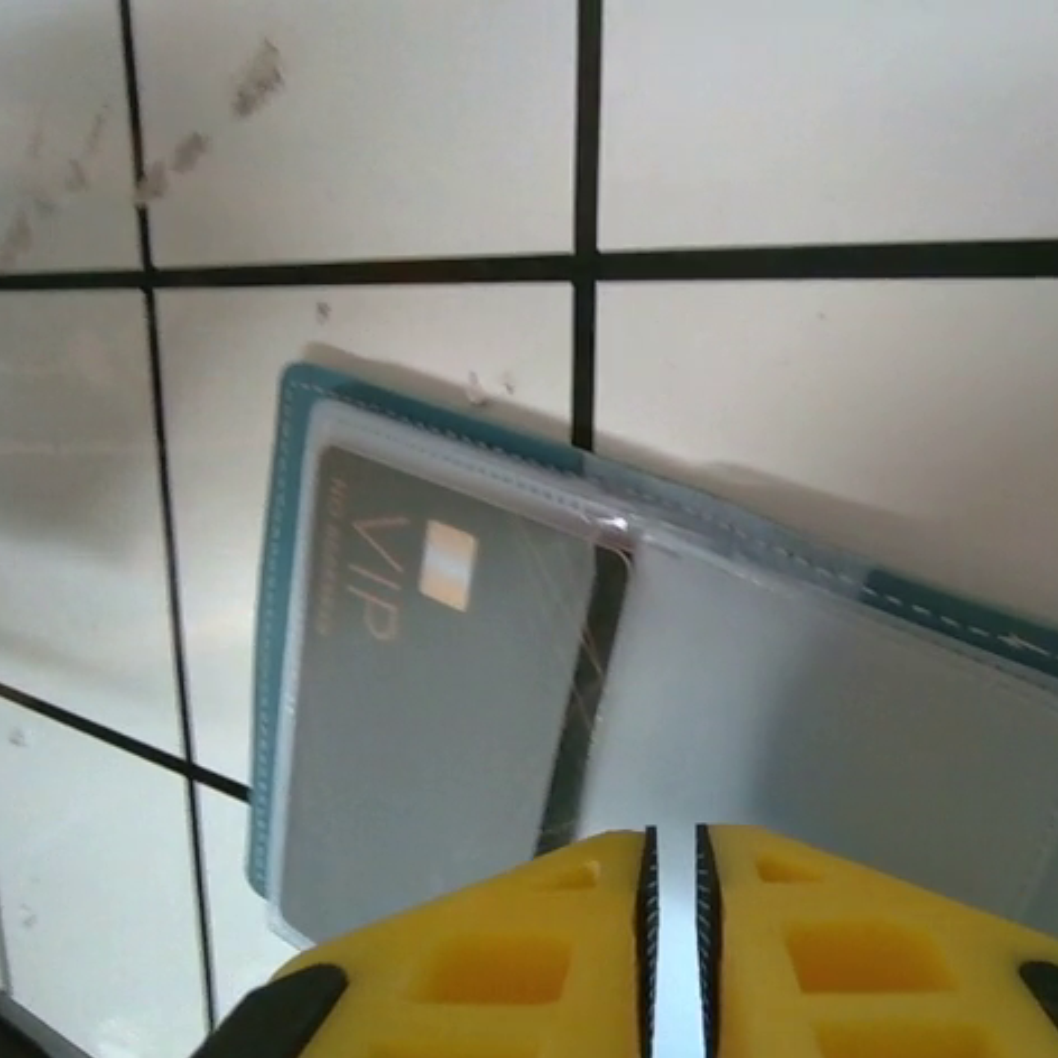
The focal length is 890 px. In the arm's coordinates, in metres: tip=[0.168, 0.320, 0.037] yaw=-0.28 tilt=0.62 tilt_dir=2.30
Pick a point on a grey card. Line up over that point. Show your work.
Grey card: pixel (435, 695)
Where the gripper would land: (770, 793)
Gap right in the picture ≈ -0.056 m
Gap up in the picture ≈ 0.006 m
Picture right, in the arm's axes = (cos(yaw), sin(yaw)) = (cos(-0.28), sin(-0.28)) = (0.961, -0.276)
Picture up, in the arm's axes = (-sin(yaw), cos(yaw)) = (0.276, 0.961)
Move = gap right × picture right + gap up × picture up = -0.056 × (0.961, -0.276) + 0.006 × (0.276, 0.961) = (-0.052, 0.021) m
Goal = tip + move = (0.168, 0.320) + (-0.052, 0.021) = (0.116, 0.341) m
Distance to move = √((-0.052)² + 0.021²) = 0.056 m
Lined up before moving (within 0.02 m)? 0.056 ≥ 0.02, so no
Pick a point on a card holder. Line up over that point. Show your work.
Card holder: pixel (839, 718)
Where the gripper would land: (770, 793)
Gap right in the picture ≈ 0.009 m
Gap up in the picture ≈ 0.011 m
Picture right, in the arm's axes = (cos(yaw), sin(yaw)) = (cos(-0.28), sin(-0.28)) = (0.961, -0.276)
Picture up, in the arm's axes = (-sin(yaw), cos(yaw)) = (0.276, 0.961)
Move = gap right × picture right + gap up × picture up = 0.009 × (0.961, -0.276) + 0.011 × (0.276, 0.961) = (0.012, 0.008) m
Goal = tip + move = (0.168, 0.320) + (0.012, 0.008) = (0.180, 0.328) m
Distance to move = √(0.012² + 0.008²) = 0.014 m
Lined up before moving (within 0.02 m)? 0.014 < 0.02, so yes
